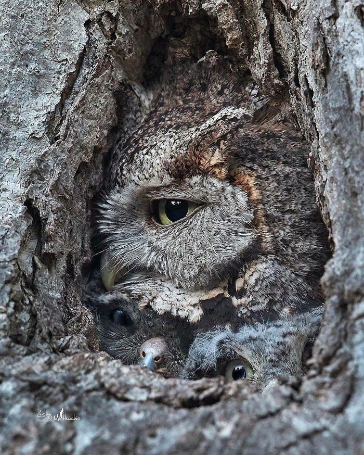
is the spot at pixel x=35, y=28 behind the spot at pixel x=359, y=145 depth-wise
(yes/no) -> yes
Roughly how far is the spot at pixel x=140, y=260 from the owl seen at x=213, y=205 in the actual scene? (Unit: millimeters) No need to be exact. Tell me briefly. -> ~30 millimeters
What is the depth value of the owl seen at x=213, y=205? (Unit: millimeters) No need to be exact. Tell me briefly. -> It's roughly 193 millimeters from the lens.
